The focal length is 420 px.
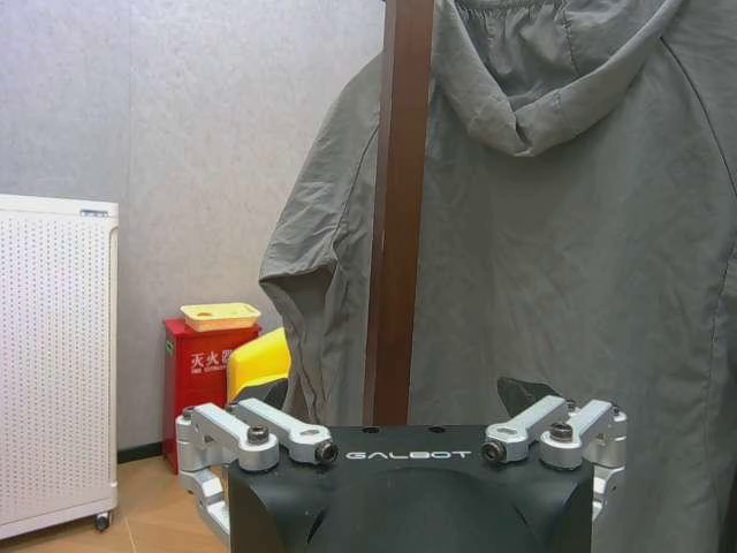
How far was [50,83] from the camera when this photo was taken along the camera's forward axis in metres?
1.384

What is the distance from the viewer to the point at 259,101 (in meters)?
1.775

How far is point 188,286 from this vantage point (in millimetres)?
1725

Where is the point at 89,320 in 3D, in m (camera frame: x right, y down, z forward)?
(-0.876, 0.155, 1.338)

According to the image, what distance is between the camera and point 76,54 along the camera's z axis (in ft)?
4.629

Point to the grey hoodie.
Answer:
(576, 265)

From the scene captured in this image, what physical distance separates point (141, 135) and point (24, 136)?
1.139 ft

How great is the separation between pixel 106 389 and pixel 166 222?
2.128ft

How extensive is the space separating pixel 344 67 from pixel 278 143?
45.1 centimetres

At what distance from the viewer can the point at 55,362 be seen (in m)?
1.303

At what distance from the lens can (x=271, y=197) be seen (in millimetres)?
1870

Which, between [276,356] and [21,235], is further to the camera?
[276,356]

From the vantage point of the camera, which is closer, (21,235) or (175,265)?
(21,235)

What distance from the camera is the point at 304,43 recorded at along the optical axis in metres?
1.837

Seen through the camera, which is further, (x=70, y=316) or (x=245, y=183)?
(x=245, y=183)

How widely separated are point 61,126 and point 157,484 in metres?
1.372

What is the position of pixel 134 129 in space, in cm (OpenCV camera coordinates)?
(-83.9, -53.2, 153.8)

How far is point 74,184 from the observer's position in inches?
57.70
